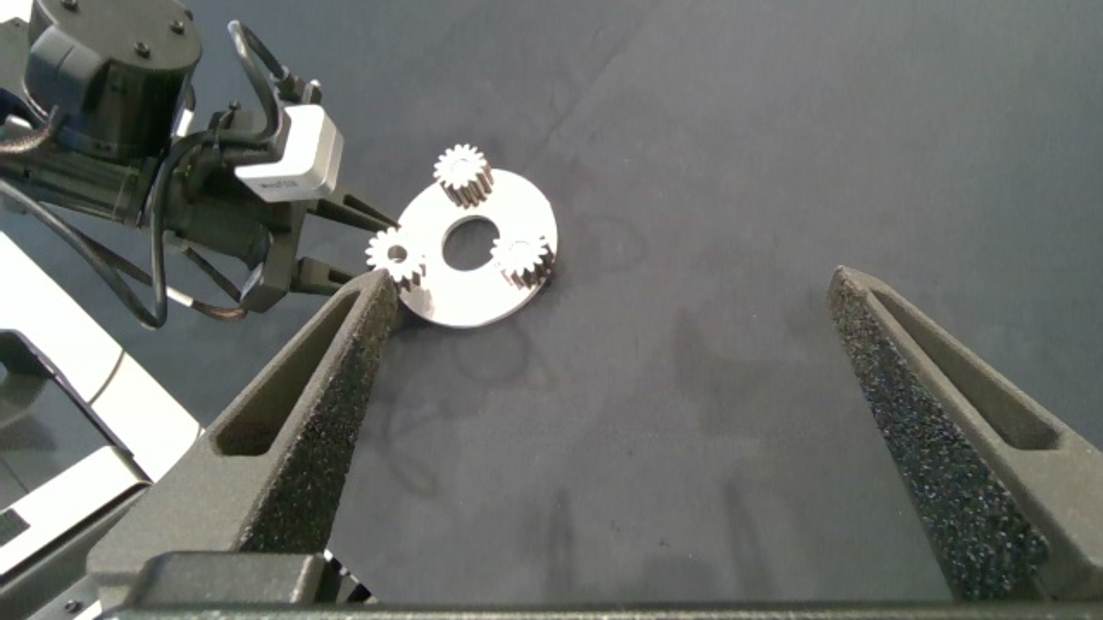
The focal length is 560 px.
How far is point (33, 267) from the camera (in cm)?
55.0
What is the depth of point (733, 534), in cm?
34.3
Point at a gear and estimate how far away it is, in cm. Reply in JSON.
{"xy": [466, 179], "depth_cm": 42.6}
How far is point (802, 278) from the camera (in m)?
0.390
